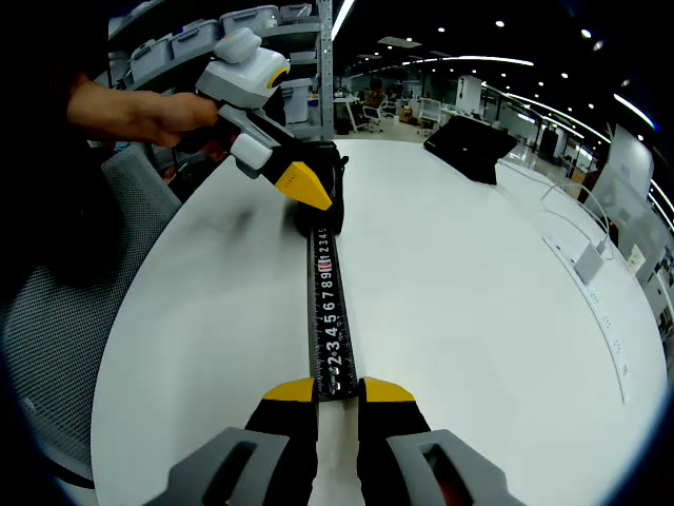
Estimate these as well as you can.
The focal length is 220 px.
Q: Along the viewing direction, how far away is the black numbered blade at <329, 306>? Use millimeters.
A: 148 millimeters
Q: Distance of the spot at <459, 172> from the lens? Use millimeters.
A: 393 millimeters
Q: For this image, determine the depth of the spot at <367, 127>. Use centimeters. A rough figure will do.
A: 353 centimeters
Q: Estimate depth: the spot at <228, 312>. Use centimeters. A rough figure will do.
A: 16 centimeters
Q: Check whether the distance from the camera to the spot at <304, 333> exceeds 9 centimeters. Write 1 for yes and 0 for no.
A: 1
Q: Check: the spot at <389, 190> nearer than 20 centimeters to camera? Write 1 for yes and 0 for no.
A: 0
